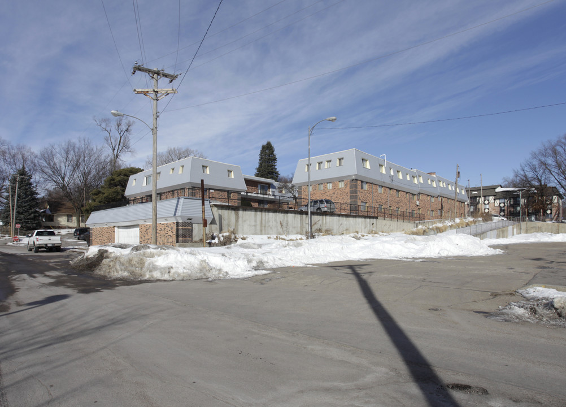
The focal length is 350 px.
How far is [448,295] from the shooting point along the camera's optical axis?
9.12 meters

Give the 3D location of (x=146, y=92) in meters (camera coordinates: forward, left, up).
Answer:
(21.05, 8.26, 6.68)

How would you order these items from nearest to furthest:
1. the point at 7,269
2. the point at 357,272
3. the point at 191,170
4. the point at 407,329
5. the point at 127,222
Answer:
the point at 407,329, the point at 357,272, the point at 7,269, the point at 127,222, the point at 191,170

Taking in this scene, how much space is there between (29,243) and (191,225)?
19781mm

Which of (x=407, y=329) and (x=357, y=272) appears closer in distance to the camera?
(x=407, y=329)

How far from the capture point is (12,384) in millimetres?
4047

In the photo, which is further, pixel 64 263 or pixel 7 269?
pixel 64 263

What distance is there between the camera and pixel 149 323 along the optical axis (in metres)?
6.80

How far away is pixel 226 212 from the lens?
84.2ft

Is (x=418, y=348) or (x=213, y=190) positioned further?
(x=213, y=190)

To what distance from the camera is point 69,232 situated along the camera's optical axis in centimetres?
6284

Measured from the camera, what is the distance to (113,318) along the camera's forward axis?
7.20 m

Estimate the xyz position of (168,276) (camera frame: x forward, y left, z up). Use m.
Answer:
(13.26, 4.36, -2.79)

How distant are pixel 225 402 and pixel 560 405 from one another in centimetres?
336

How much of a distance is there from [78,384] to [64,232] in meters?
67.8

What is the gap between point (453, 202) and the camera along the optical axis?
68625 mm

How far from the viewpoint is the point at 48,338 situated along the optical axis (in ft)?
19.2

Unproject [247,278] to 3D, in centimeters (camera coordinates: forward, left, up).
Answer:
(1299, 134, -282)

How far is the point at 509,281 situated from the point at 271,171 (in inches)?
2687

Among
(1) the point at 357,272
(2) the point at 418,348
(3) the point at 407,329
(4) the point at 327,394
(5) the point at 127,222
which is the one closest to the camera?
(4) the point at 327,394

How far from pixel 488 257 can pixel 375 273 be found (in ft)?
35.6

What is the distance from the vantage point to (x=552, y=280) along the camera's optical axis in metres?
10.9

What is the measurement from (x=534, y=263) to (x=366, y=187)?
2665cm
